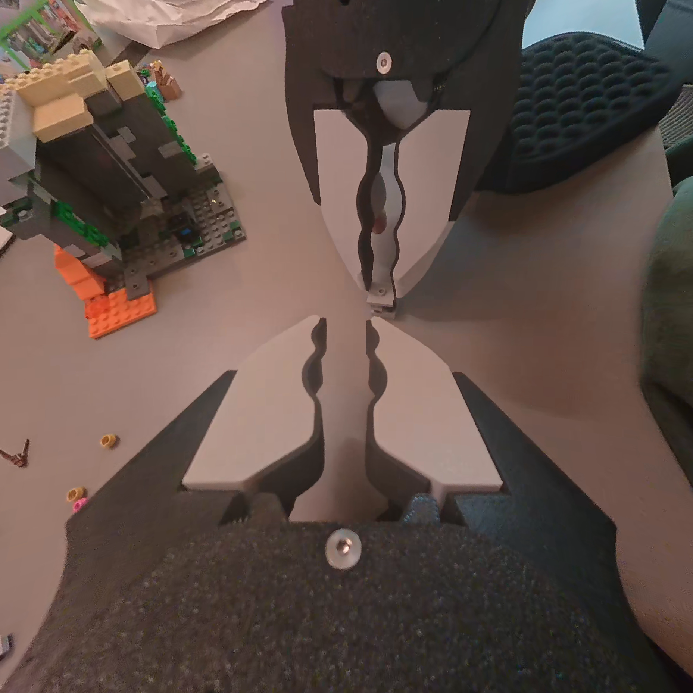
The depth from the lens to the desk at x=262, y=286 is 21.9 centimetres.
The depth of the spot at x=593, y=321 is 17.4 centimetres.
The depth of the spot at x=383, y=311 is 19.5 centimetres.
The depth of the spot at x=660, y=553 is 13.0 centimetres.
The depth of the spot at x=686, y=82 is 57.3 centimetres.
